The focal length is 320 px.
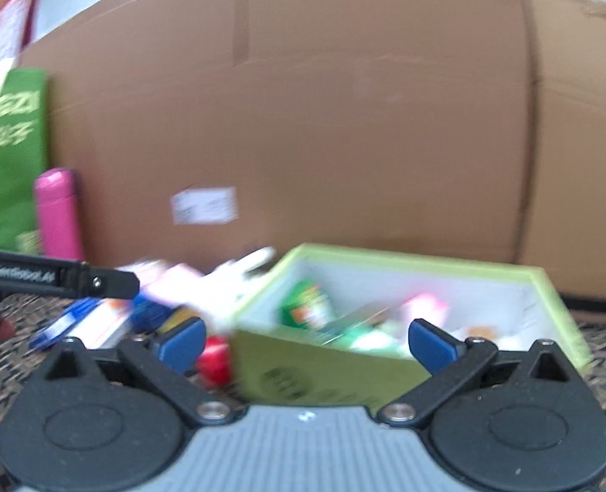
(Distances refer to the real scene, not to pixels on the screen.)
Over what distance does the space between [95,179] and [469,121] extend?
1.607 ft

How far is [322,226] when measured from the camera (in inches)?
13.73

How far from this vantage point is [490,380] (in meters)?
0.073

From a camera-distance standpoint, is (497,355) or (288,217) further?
(288,217)

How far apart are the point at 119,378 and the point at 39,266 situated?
8.3 cm

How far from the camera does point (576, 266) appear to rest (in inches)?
11.41

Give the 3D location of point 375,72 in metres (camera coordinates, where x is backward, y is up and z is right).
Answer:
(-0.276, 0.173, 0.071)

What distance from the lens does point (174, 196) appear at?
371 mm

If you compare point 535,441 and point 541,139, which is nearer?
point 535,441

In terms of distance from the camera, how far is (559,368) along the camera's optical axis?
0.208 feet

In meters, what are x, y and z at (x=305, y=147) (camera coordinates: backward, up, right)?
(-0.320, 0.102, 0.002)

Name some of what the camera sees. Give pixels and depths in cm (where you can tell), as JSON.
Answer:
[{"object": "green carton", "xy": [2, 158]}, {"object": "green packet", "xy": [307, 307], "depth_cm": 32.4}, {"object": "tall pink bottle", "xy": [58, 216], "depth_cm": 37.8}, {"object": "light green open box", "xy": [322, 375], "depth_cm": 19.8}, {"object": "big brown cardboard wall", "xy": [326, 145], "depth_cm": 31.5}]

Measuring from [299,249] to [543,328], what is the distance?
0.884 ft

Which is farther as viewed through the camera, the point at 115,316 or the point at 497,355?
the point at 115,316

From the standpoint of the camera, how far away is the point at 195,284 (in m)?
0.286

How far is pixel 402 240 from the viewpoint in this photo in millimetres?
336

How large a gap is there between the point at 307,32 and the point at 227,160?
0.166 meters

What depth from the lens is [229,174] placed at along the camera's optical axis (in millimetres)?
347
